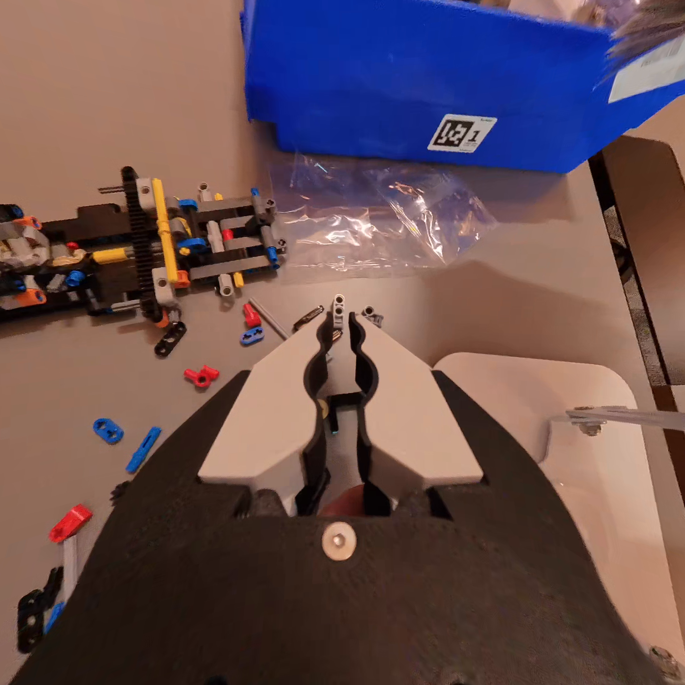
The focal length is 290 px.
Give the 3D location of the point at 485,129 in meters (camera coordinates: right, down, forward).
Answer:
(0.106, -0.157, 0.212)

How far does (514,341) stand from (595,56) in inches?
6.72

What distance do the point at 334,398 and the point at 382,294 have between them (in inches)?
3.25

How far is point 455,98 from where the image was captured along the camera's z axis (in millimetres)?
185

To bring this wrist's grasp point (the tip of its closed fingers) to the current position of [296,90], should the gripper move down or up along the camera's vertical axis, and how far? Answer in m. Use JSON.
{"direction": "up", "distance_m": 0.136}

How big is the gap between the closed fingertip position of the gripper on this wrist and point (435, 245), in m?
0.117

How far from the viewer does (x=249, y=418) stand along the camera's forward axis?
7.7 cm

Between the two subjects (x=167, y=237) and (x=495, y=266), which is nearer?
(x=167, y=237)

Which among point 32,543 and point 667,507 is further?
point 667,507

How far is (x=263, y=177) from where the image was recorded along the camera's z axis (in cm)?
21.3

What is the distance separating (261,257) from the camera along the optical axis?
187 millimetres

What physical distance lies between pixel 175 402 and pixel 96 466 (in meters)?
0.048

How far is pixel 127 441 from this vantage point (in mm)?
160

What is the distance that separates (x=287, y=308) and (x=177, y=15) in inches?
10.37

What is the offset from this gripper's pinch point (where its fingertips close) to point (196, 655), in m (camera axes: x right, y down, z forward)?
(-0.020, 0.056, -0.114)

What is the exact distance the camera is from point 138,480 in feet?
0.203

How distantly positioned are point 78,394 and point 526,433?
0.913ft

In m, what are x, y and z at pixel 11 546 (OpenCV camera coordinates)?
(-0.162, 0.100, 0.140)

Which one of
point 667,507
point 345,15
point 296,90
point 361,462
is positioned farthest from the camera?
point 667,507

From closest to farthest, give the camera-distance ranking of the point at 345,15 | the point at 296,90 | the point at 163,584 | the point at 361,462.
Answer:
the point at 163,584, the point at 361,462, the point at 345,15, the point at 296,90

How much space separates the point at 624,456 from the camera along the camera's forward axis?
0.203 metres

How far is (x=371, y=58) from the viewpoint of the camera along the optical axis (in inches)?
6.19

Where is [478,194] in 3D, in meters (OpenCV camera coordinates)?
(0.116, -0.126, 0.245)

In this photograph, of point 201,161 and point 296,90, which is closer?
point 296,90

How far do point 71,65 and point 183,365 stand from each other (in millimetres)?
237

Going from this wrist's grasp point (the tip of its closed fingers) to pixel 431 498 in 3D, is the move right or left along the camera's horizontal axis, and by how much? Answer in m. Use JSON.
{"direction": "right", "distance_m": 0.019}

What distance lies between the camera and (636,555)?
0.188m
